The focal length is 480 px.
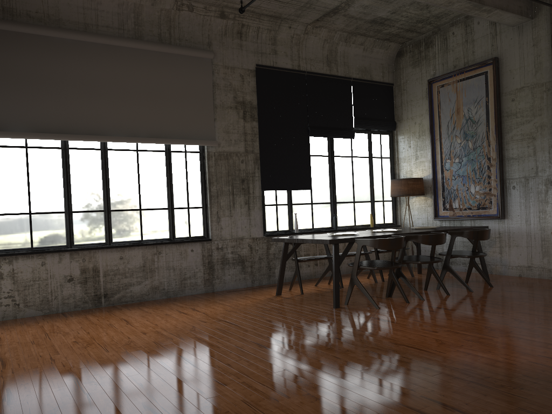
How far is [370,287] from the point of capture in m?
8.62

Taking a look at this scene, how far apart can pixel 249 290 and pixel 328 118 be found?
13.8 ft

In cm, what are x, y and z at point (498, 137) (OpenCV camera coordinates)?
(428, -162, 916)

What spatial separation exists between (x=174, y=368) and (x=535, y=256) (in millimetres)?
7205

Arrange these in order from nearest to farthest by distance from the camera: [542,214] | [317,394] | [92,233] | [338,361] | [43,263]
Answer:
1. [317,394]
2. [338,361]
3. [43,263]
4. [92,233]
5. [542,214]

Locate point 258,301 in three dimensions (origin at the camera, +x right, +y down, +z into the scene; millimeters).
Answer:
(-286, 1284, 7800)

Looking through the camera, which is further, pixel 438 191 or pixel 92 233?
pixel 438 191

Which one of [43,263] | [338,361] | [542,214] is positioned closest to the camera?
[338,361]

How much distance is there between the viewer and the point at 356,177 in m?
11.0

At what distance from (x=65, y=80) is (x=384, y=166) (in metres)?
7.12

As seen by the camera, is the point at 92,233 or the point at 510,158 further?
the point at 510,158

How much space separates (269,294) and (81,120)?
4.27 metres

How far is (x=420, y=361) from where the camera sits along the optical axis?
433 centimetres

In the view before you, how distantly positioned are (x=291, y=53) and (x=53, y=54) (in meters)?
4.62

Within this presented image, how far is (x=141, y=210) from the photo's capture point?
27.5ft

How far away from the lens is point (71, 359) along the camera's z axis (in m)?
4.94

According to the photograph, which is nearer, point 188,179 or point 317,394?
point 317,394

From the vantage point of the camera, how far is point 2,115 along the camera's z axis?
7.17 metres

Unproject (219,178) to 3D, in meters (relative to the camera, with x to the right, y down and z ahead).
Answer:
(-1.07, -0.84, 9.06)

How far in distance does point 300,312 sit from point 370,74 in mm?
6691

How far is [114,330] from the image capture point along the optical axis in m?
6.19

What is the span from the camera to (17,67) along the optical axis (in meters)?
7.28

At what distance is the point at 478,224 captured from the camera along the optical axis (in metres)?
9.75
